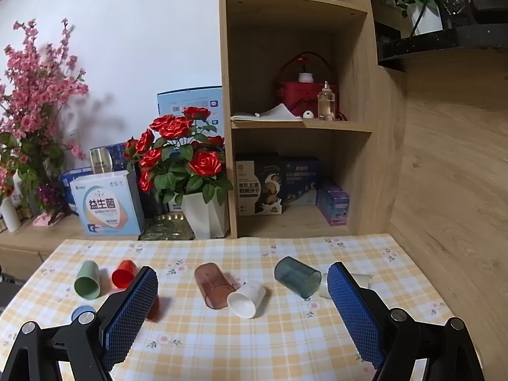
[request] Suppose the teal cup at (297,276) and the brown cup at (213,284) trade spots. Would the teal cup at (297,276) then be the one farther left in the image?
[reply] yes
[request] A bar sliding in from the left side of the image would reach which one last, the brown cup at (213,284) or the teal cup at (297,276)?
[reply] the teal cup
